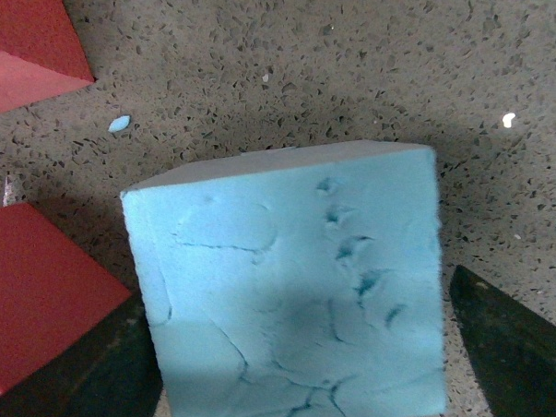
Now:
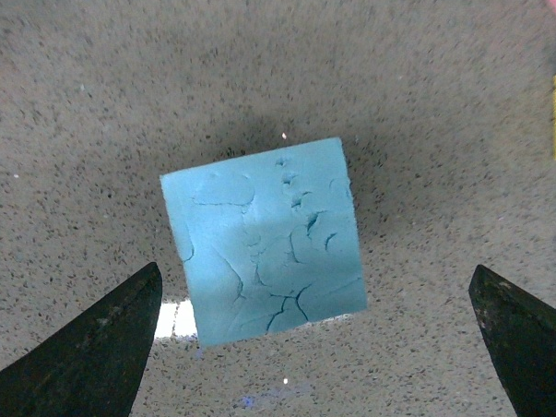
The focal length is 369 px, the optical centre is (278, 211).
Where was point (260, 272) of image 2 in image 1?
moved
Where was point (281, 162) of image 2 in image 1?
moved
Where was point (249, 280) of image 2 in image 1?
moved
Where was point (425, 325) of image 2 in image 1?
out of view
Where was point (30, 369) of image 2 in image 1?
on the gripper
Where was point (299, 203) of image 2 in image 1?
moved
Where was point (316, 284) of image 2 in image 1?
moved
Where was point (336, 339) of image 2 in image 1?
out of view
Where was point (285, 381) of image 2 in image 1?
out of view
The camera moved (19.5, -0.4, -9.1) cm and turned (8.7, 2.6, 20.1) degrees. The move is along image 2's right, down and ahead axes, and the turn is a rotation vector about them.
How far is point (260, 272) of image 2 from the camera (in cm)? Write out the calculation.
Match in image 1: it moved, so can't triangulate
Depth ≈ 12.2 cm
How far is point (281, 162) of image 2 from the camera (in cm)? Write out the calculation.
Match in image 1: it moved, so can't triangulate
Depth ≈ 12.4 cm
